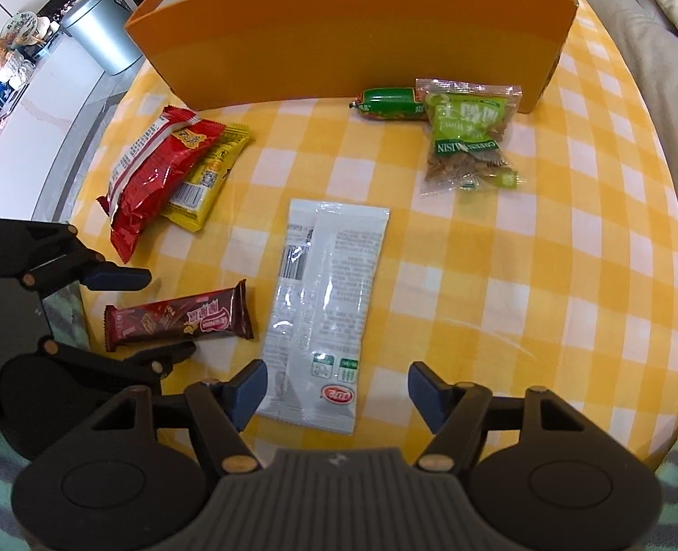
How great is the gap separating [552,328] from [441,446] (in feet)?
0.504

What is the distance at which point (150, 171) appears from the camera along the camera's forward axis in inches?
8.10

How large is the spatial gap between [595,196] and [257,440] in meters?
0.283

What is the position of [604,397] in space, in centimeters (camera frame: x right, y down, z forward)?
(17.1, 7.6, 15.4)

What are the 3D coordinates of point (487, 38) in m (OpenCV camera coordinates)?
(0.090, -0.146, 0.151)

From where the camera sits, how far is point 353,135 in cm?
22.3

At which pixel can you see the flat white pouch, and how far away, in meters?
(321, 308), 0.187 meters

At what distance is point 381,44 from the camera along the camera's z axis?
0.175 meters

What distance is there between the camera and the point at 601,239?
17.7 centimetres

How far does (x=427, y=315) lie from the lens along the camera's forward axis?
18.7 centimetres

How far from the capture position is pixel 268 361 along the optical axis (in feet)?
0.611

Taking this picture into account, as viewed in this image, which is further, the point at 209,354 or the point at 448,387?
the point at 209,354

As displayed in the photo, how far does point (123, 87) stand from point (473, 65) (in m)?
1.318

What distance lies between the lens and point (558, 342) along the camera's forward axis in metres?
0.168

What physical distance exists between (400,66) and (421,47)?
2.3 cm

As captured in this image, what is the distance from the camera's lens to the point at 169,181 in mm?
208

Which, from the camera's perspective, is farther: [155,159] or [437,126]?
[155,159]

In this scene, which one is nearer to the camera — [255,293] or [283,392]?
[283,392]
